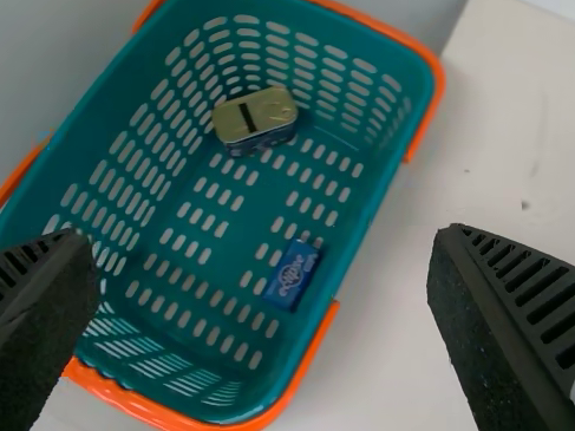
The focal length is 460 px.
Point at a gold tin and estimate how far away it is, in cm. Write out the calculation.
Pixel: (255, 115)
Endpoints: (215, 133), (298, 108)
Size in the image = √((298 - 215)² + (133 - 108)²) = 87 px
Actual size ≈ 10.3 cm
Distance from the camera = focal length × actual size / size in the image = 460 × 10.3 / 87 = 54.5 cm
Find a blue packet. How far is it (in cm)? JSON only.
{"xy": [291, 274], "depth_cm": 51.4}
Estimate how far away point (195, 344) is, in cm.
50.7
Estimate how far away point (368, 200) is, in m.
0.353
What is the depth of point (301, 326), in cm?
33.2
